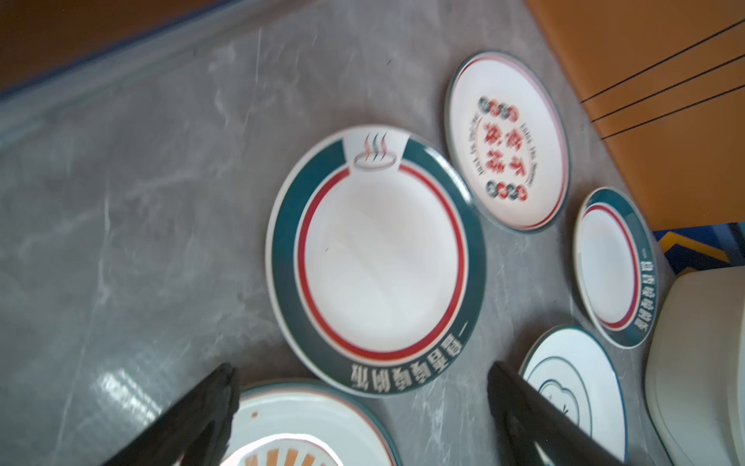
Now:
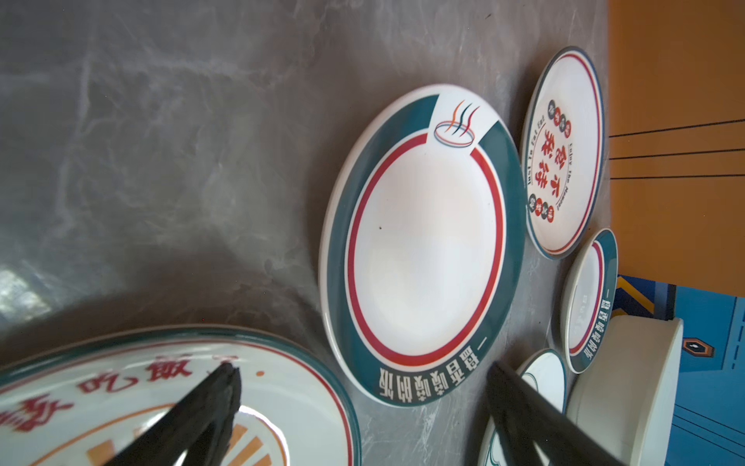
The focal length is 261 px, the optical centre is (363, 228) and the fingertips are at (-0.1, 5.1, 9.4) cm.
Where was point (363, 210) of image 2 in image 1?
[305, 240]
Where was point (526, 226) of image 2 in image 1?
[480, 214]
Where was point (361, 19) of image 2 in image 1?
[275, 110]
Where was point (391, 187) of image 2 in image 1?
[329, 215]
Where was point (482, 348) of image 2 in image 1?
[464, 333]
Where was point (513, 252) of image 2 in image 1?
[472, 240]
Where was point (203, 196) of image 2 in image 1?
[185, 258]
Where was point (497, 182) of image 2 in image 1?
[436, 184]
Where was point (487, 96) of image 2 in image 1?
[407, 119]
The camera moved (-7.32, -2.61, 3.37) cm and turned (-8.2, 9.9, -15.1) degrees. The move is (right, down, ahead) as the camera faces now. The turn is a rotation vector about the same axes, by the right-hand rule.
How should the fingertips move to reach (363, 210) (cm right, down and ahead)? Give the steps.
Match in image 1: (305, 240)
Lens distortion: small
With the camera's turn undone = (305, 240) rotated by (8.2, -9.9, 15.1) degrees = (259, 180)
Disparity in x = 259 - 363 = -104 px
Pixels from centre = 259 - 363 = -104 px
Depth = (focal length * move right - pixels from centre * move ahead) / disparity = (261 * (-7.32) - (-104) * 3.37) / (-104) = (-1910.52 - (-350.48)) / (-104) = -1560.04 / (-104) = 15.0 cm
Right of the camera = (x - centre x) * depth / focal length = (363 - 363) * 15.0 / 261 = 0.0 cm
Down from the camera = (y - centre y) * depth / focal length = (210 - 228) * 15.0 / 261 = -1.0 cm
From the fingertips = (right, down, depth) - fingertips = (0.0, -1.0, 15.0) - (-0.1, 5.1, 9.4) = (0.1, -6.1, 5.6) cm
Would the fingertips close on that exact spot? no
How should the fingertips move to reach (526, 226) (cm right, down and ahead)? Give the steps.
Match in image 1: (480, 214)
Lens distortion: small
With the camera's turn undone = (480, 214) rotated by (8.2, -9.9, 15.1) degrees = (435, 202)
Disparity in x = 435 - 526 = -91 px
Pixels from centre = 435 - 363 = 72 px
Depth = (focal length * move right - pixels from centre * move ahead) / disparity = (261 * (-7.32) - 72 * 3.37) / (-91) = (-1910.52 - 242.64) / (-91) = -2153.16 / (-91) = 23.7 cm
Right of the camera ~ 15.0 cm
Down from the camera ~ -0.2 cm
From the fingertips = (right, down, depth) - fingertips = (15.0, -0.2, 23.7) - (-0.1, 5.1, 9.4) = (15.1, -5.3, 14.3) cm
Would the fingertips close on that exact spot? no
